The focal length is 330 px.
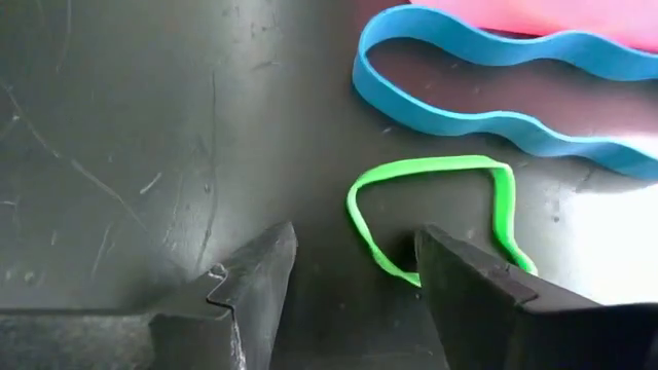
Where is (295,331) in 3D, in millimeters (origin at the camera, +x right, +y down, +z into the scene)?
(-10, 46, 103)

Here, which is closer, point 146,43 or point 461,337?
point 461,337

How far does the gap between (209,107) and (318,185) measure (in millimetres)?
46

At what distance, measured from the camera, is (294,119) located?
11.8 centimetres

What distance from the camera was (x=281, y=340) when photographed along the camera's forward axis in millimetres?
102

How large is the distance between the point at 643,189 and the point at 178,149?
6.84 inches

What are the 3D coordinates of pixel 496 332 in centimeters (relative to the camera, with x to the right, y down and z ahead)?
(3.3, 2.9, 6.5)

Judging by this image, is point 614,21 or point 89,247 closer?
point 89,247

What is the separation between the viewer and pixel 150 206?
106 mm

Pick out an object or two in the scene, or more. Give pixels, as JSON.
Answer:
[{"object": "blue rubber band", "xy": [494, 82]}, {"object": "green rubber band", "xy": [432, 206]}]

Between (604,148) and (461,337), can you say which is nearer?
(461,337)

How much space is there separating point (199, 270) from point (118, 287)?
2.4cm

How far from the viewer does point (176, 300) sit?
0.059m

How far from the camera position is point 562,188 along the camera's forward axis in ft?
0.409

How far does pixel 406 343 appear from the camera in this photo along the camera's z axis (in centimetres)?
10.6

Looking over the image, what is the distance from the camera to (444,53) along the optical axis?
131mm

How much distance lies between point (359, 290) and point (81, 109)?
4.29 inches

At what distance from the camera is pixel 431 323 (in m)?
0.108
